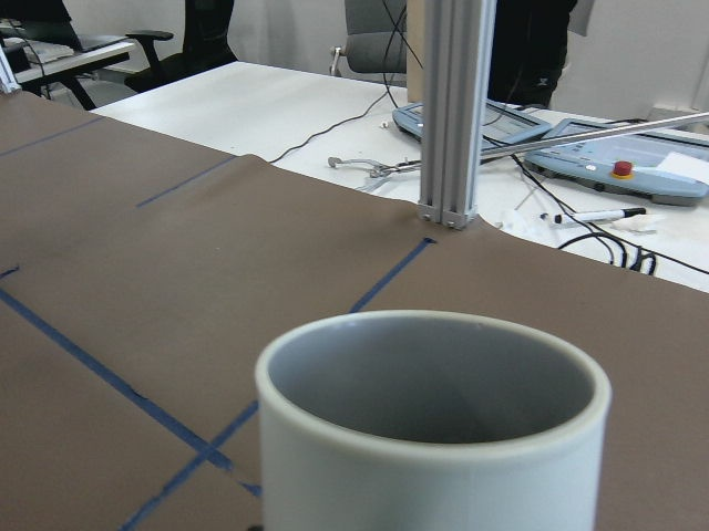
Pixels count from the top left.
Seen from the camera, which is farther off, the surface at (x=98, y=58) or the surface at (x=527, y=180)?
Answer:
The surface at (x=98, y=58).
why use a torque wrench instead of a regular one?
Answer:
It lets you tighten a bolt to a set torque so you don't over- or under-tighten it.
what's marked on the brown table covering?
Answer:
blue tape lines, some crossing
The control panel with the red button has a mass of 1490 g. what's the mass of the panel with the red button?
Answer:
1490 g
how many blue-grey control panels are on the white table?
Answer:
two
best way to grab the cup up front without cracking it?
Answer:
Close gently on the outside walls, keep it upright and lift it straight up.
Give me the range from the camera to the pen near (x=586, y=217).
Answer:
Around 31.2 inches.
